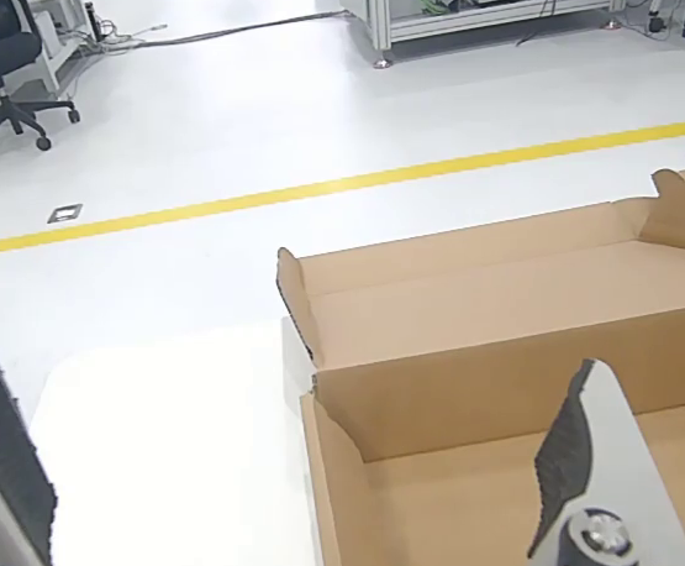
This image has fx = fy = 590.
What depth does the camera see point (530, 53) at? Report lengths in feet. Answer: 9.6 feet
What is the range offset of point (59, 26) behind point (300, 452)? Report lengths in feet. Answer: 10.8 feet
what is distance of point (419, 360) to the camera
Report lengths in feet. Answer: 1.1 feet
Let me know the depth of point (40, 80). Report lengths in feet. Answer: 10.5 feet
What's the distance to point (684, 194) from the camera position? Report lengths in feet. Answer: 1.7 feet
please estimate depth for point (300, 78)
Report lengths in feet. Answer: 10.0 feet
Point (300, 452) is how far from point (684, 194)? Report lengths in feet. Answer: 1.2 feet
